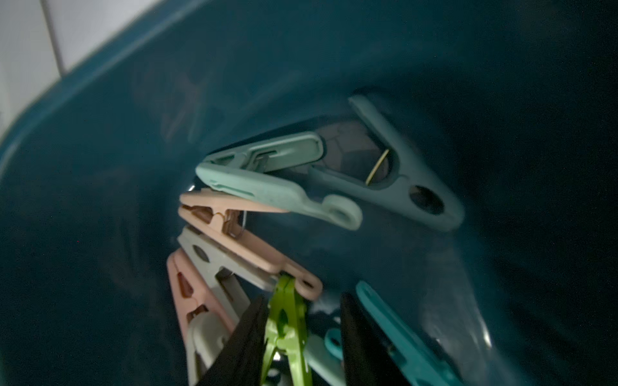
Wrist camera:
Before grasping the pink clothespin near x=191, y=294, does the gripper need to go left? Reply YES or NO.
YES

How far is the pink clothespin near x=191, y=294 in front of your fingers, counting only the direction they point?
0.4 inches

